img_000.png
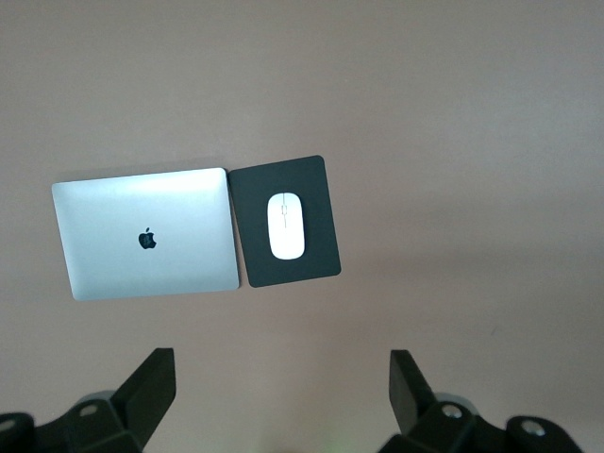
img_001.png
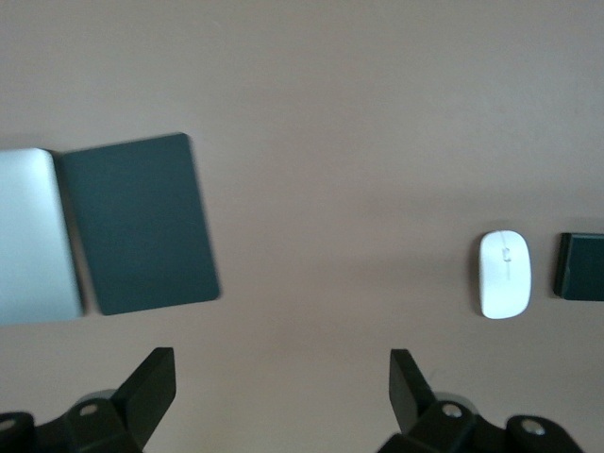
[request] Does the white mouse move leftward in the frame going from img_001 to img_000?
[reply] yes
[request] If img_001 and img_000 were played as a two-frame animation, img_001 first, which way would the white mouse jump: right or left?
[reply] left
